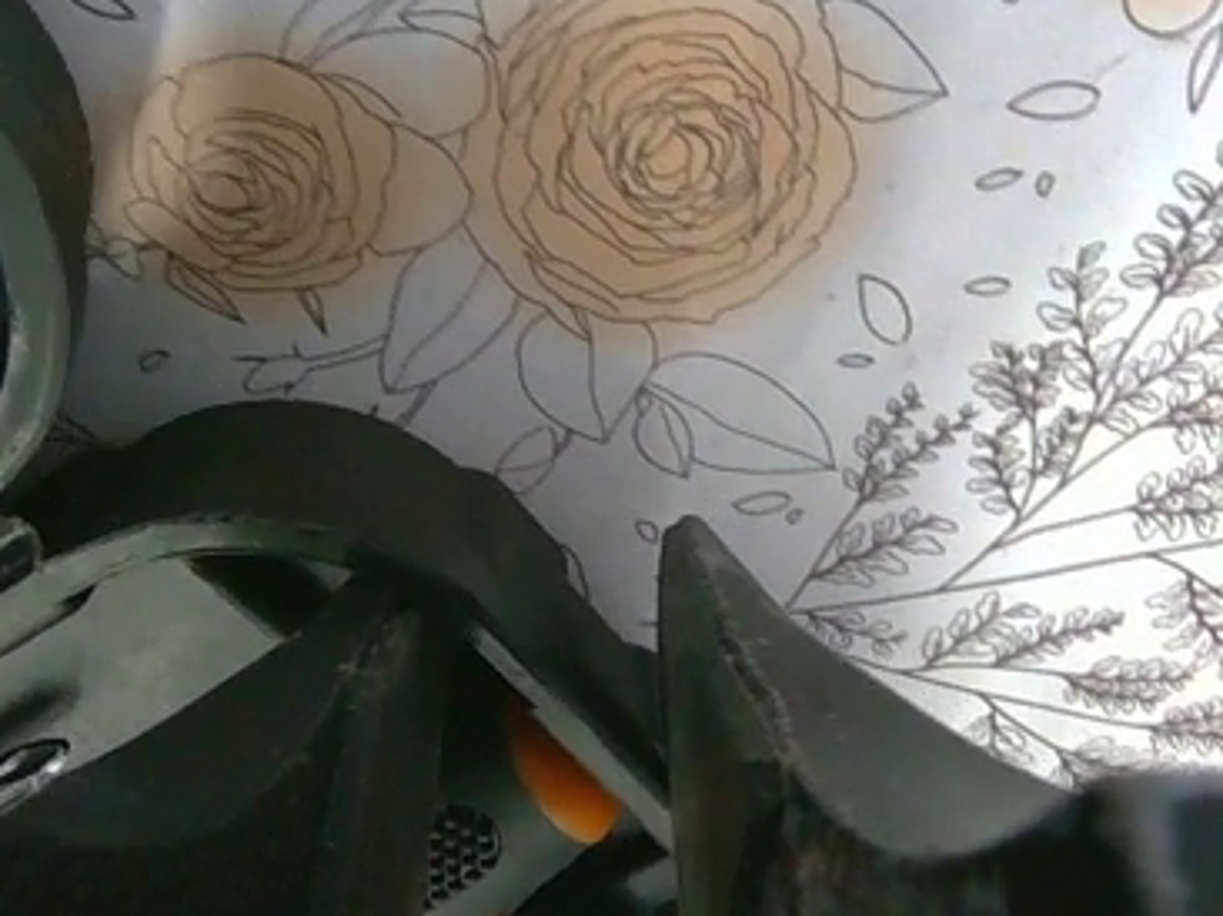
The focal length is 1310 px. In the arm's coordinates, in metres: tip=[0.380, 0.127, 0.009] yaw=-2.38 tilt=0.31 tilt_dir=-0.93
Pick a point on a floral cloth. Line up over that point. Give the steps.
Floral cloth: at (930, 75)
Going straight down, the gripper lands at: (553, 539)
Offset right in the image ≈ 0.038 m
Offset up in the image ≈ 0.052 m
Image right, in the arm's axes = (cos(yaw), sin(yaw)) = (cos(-2.38), sin(-2.38)) = (-0.724, -0.690)
Image up, in the arm's axes = (-sin(yaw), cos(yaw)) = (0.690, -0.724)
Move = offset right × image right + offset up × image up = 0.038 × (-0.724, -0.690) + 0.052 × (0.690, -0.724) = (0.008, -0.064) m
New position = tip + move = (0.380, 0.127) + (0.008, -0.064) = (0.388, 0.063) m
Distance to move = √(0.008² + (-0.064)²) = 0.064 m
Lined up before moving (within 0.02 m)? 0.064 ≥ 0.02, so no
